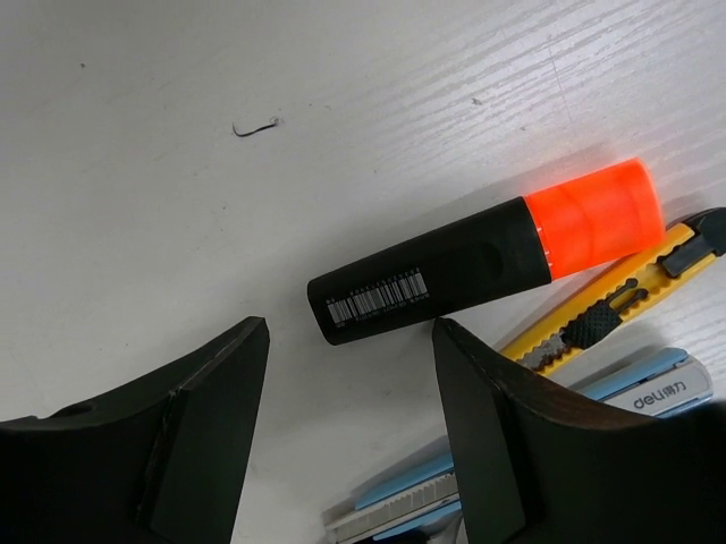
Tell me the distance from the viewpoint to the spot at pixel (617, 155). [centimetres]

Looks like 13.2 centimetres.

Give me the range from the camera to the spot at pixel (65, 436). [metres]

0.050 metres.

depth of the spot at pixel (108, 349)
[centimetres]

The spot at pixel (108, 349) sits about 17.6 centimetres away.

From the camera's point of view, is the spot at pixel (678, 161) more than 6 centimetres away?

yes

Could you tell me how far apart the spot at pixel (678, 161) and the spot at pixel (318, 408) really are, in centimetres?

My estimate is 14.3 centimetres.

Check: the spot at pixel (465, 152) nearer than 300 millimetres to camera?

yes

